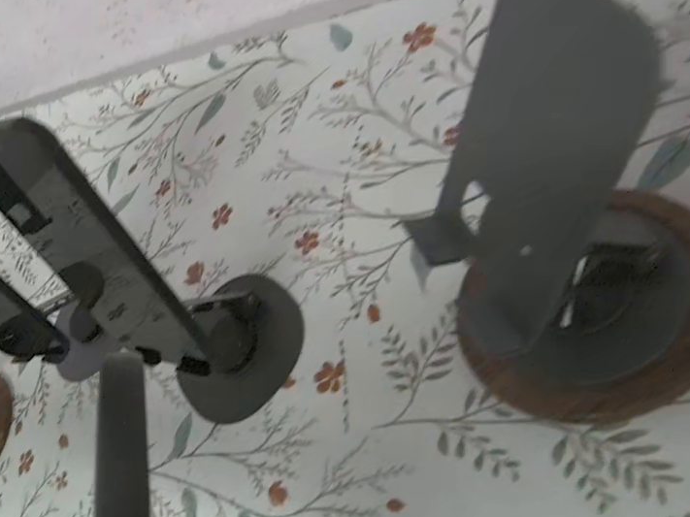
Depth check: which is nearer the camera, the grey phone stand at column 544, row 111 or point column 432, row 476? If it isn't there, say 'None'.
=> The grey phone stand at column 544, row 111
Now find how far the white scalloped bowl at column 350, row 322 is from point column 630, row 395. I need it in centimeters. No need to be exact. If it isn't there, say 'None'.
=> None
